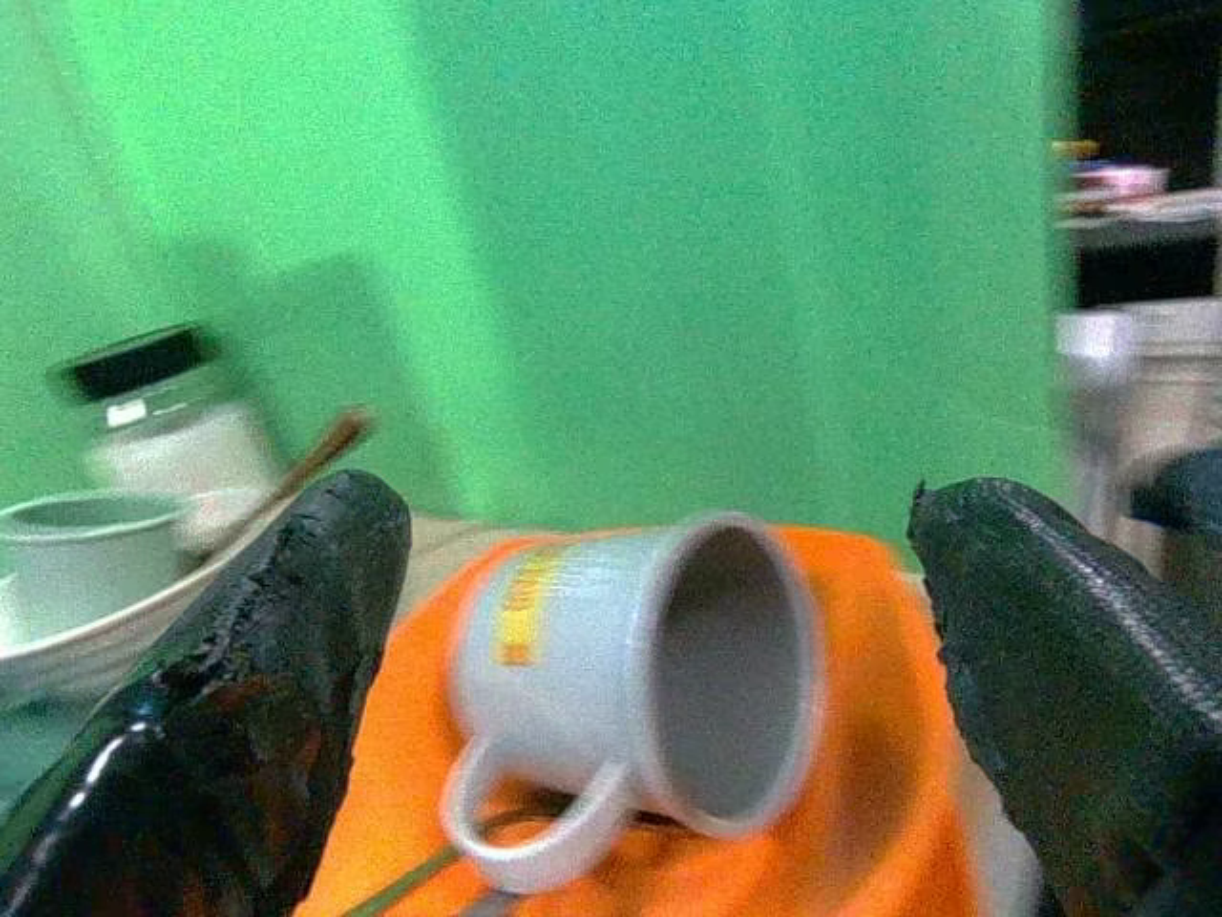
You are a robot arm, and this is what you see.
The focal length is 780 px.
Input: Does the mug measure narrower than 0.2 m?
Options: Yes | No
Output: Yes
Input: What should the robot do to move the mug seen at 638,669 to where the handle seen at 558,854 is? Give the distances along the camera's left/right, up/down and forward/back.
Options: left: 0.018 m, down: 0.041 m and back: 0.000 m | left: 0.018 m, up: 0.041 m and back: 0.000 m
Output: left: 0.018 m, down: 0.041 m and back: 0.000 m
